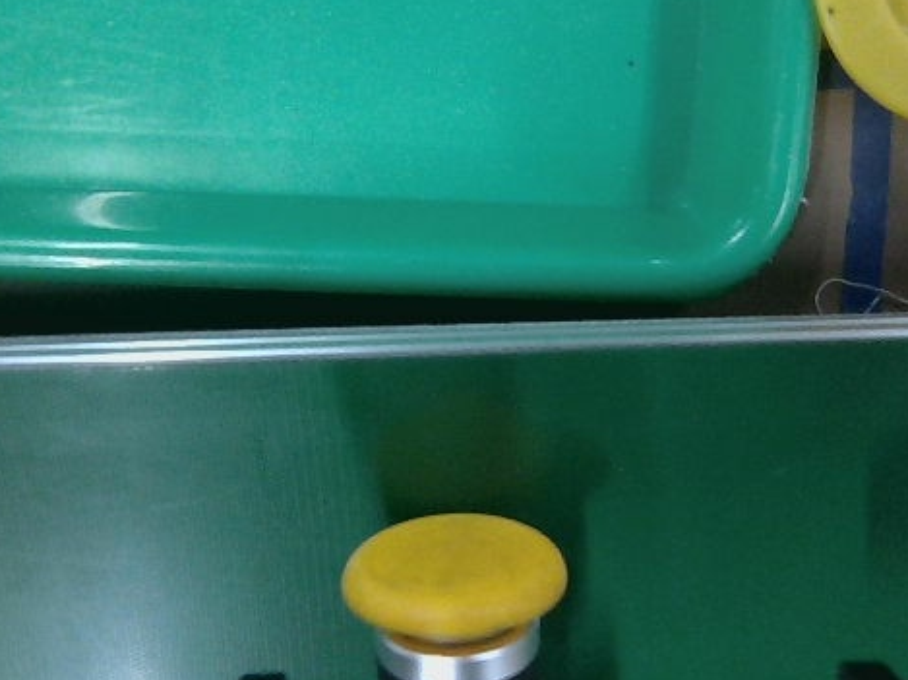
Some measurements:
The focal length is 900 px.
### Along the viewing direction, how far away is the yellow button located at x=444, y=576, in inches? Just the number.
5.8

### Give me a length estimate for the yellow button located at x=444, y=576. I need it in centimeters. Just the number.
3.8

